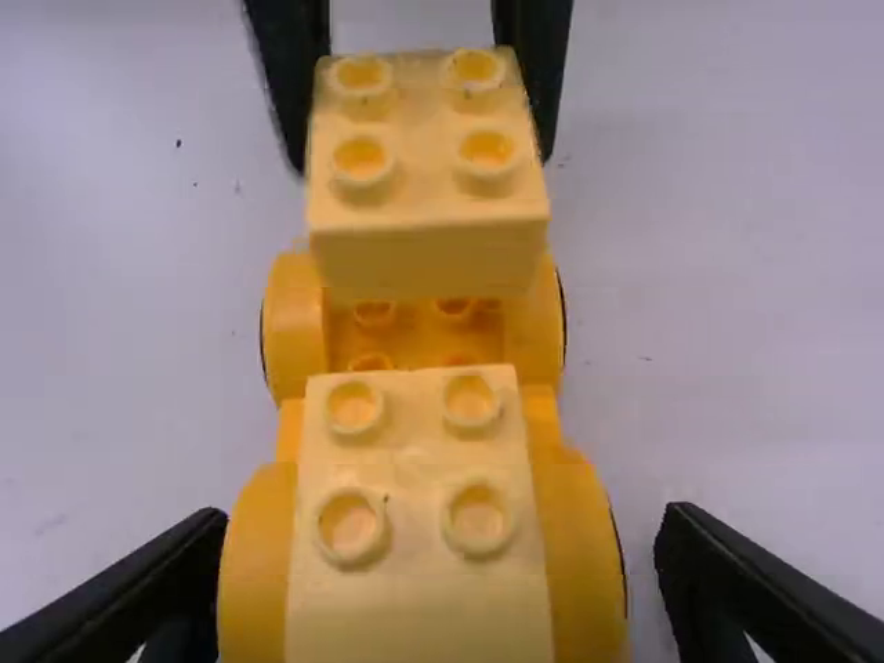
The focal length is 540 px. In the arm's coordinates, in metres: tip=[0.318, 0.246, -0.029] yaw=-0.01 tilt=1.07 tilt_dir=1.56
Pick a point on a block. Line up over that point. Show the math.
Block: at (428, 206)
Going straight down, the gripper lands at: (447, 536)
Error right in the picture ≈ -0.001 m
Error up in the picture ≈ 0.029 m
Picture right, in the arm's axes = (cos(yaw), sin(yaw)) = (cos(-0.01), sin(-0.01)) = (1.000, -0.010)
Picture up, in the arm's axes = (-sin(yaw), cos(yaw)) = (0.010, 1.000)
Move = error right * picture right + error up * picture up = -0.001 * (1.000, -0.010) + 0.029 * (0.010, 1.000) = (-0.001, 0.029) m
New position = tip + move = (0.318, 0.246) + (-0.001, 0.029) = (0.317, 0.275) m
Distance to move = sqrt((-0.001)^2 + 0.029^2) = 0.029 m
Lined up to begin with (within 0.02 m)? 0.029 >= 0.02, so no
